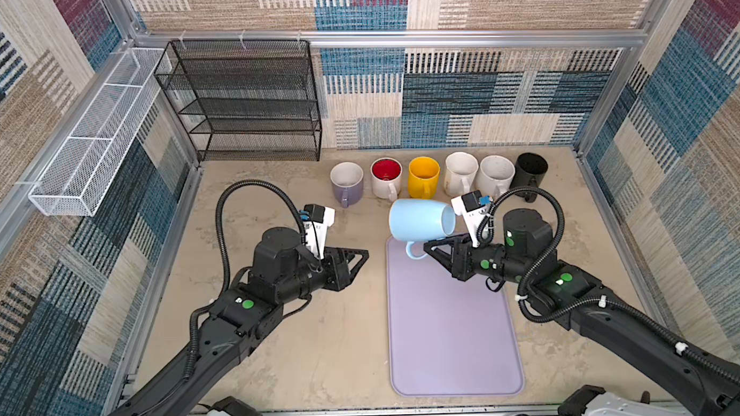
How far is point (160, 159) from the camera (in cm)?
109.8
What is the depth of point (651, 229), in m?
0.979
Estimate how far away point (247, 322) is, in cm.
54.8
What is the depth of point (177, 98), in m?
1.111
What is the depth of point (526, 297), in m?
0.600
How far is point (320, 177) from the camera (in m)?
1.169
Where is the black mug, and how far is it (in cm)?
(530, 167), 107.0 cm
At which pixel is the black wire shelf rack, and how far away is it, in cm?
(238, 100), 112.4 cm
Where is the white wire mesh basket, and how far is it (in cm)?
(75, 183), 71.3 cm
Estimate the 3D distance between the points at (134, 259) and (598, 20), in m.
1.236
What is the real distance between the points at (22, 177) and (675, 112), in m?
1.257
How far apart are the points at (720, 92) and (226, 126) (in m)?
1.168
